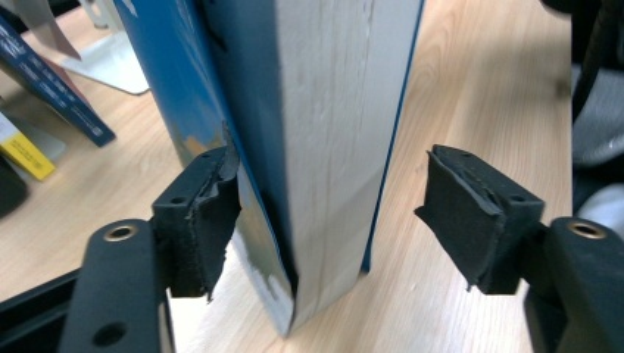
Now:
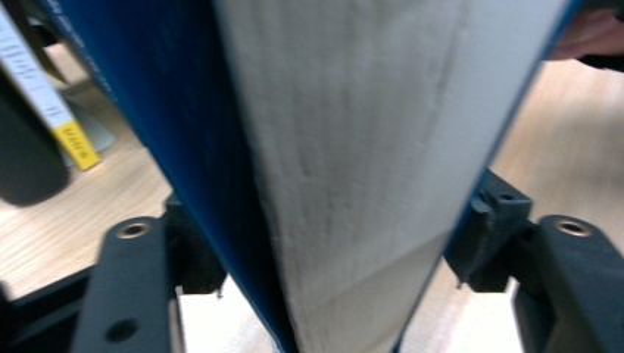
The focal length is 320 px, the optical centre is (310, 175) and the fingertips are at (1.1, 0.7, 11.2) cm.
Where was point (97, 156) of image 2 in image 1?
[52, 164]
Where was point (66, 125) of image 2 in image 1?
[13, 139]
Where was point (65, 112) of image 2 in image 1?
[8, 127]
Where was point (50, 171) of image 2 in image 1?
[9, 186]
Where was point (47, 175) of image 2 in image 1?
[6, 191]
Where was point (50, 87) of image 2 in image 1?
out of view
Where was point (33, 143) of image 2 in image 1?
out of view
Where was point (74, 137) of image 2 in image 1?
[23, 150]
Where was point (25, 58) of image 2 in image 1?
out of view
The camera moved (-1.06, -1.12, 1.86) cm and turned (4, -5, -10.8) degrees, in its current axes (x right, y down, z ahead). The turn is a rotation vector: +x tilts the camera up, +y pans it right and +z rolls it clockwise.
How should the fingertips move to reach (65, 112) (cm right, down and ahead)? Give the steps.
Match in image 1: (8, 127)
Lens distortion: small
Corrected for the turn = (8, 127) rotated by (-4, 5, 10.8) degrees = (71, 104)
Disparity in y = 104 − 112 = -8 px, too small to triangulate
Depth ≈ 20.6 cm
Right of the camera ≈ -16.0 cm
Down from the camera ≈ -4.1 cm
From the fingertips = (right, down, depth) − fingertips = (-16.0, -4.1, 20.6) − (1.1, 0.7, 11.2) = (-17.1, -4.8, 9.4) cm
Between the fingers? no
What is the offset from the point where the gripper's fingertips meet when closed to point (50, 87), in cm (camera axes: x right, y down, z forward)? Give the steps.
Match in image 1: out of view, so can't triangulate
Depth ≈ 19.3 cm
Right of the camera ≈ -15.9 cm
Down from the camera ≈ -5.4 cm
From the fingertips = (right, down, depth) − fingertips = (-15.9, -5.4, 19.3) − (1.1, 0.7, 11.2) = (-17.0, -6.1, 8.1) cm
Between the fingers? no
